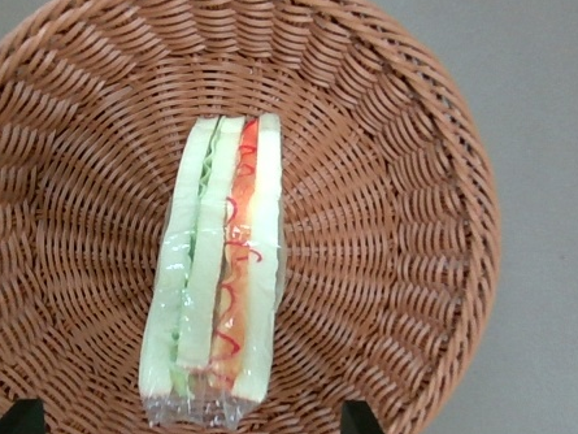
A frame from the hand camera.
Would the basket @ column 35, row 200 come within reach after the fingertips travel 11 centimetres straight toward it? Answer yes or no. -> No
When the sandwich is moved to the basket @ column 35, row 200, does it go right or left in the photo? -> Left
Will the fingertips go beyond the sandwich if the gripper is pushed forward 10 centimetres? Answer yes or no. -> Yes
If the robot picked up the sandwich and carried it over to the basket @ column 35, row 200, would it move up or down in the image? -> Up
